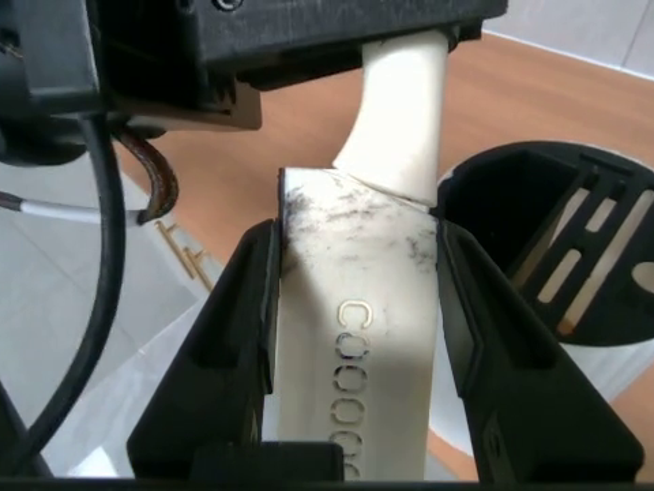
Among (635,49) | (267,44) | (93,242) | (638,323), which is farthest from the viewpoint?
(93,242)

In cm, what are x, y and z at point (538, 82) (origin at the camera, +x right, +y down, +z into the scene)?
(34.2, -26.3, 71.6)

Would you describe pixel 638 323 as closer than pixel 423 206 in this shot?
No

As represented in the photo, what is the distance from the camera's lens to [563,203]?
28.0cm

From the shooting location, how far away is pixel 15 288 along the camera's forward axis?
3.271 ft

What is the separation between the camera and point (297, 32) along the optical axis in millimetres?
126

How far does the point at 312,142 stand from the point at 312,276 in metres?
0.58

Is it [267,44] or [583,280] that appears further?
[583,280]

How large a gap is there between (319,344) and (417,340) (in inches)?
1.15

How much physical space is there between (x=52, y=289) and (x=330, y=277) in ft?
3.73

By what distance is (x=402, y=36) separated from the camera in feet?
0.44

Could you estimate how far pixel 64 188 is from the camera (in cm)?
96.4

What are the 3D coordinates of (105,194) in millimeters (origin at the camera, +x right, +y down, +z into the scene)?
(-65, -15, 129)

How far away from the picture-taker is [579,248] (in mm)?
263

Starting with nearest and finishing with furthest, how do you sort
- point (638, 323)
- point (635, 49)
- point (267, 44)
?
1. point (267, 44)
2. point (638, 323)
3. point (635, 49)

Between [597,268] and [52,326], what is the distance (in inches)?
48.18

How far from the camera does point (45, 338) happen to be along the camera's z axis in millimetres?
1122

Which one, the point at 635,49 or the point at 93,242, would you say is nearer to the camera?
the point at 635,49

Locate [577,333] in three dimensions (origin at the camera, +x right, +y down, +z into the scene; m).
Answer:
(0.129, 0.045, 0.229)

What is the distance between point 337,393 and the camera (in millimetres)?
131

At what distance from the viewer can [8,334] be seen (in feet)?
3.45

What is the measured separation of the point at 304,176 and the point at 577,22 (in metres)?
0.73

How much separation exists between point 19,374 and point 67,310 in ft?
0.71
